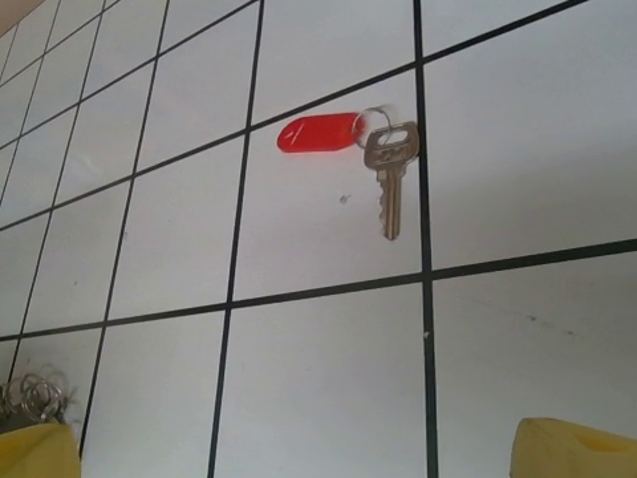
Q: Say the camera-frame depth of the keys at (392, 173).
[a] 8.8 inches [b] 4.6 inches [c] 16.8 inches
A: [a]
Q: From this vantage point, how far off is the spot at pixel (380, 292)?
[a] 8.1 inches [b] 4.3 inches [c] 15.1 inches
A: [a]
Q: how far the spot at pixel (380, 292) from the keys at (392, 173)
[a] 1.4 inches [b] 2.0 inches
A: [b]
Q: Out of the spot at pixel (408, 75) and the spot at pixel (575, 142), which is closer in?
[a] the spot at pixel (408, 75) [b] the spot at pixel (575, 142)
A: [b]
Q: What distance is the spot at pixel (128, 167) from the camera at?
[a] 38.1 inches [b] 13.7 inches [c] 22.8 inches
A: [b]
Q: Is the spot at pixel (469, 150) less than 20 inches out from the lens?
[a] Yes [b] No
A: [a]
